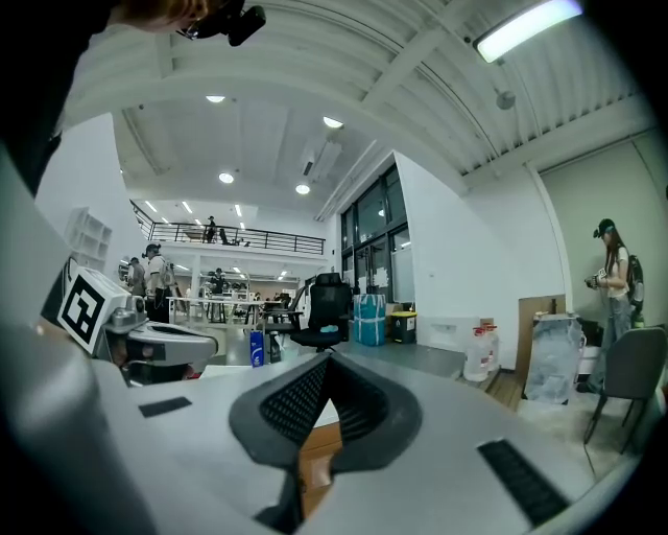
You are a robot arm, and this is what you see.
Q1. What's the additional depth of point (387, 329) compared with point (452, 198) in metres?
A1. 0.72 m

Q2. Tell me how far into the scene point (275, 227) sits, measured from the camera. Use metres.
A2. 5.82 m

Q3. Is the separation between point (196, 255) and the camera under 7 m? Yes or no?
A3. yes

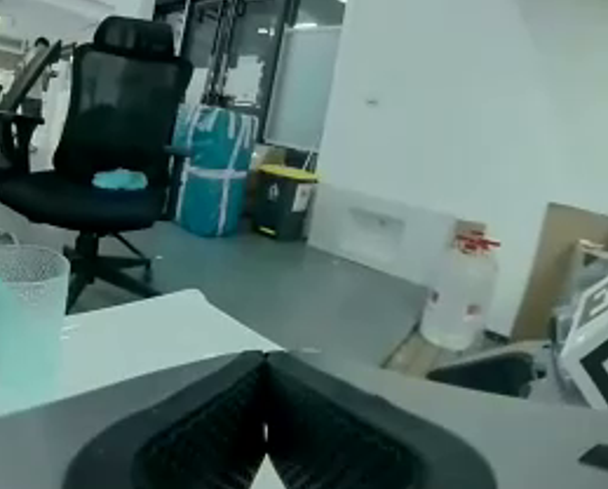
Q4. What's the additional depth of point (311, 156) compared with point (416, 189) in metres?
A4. 0.65 m

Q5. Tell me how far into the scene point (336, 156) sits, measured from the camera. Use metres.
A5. 2.65 m

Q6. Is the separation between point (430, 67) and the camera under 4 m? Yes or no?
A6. yes

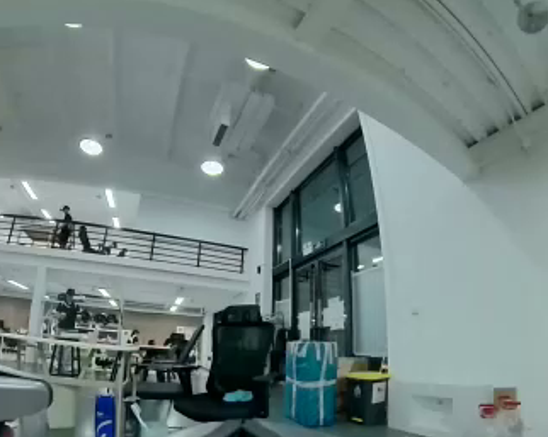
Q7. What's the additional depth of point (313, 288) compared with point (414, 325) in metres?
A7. 2.01 m

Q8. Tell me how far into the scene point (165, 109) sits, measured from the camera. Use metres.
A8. 4.81 m

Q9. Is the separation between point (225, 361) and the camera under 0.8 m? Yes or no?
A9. no

